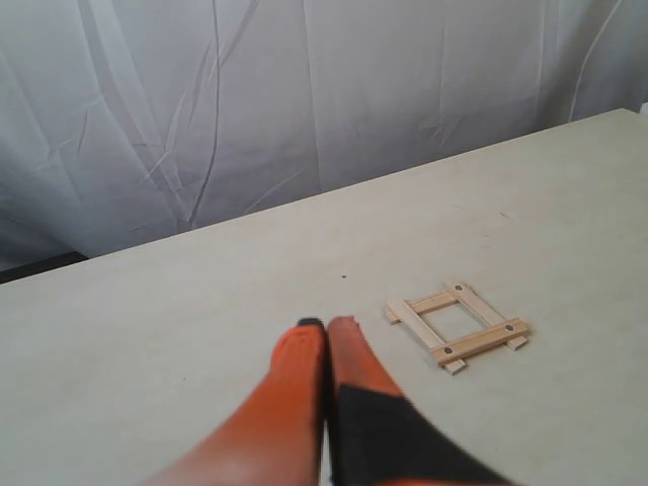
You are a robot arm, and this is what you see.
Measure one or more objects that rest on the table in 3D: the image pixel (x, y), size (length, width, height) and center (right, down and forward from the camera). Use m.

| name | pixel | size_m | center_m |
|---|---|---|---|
| wooden square frame | [498, 330] | [0.117, 0.107, 0.016] | [0.143, 0.087, 0.560] |

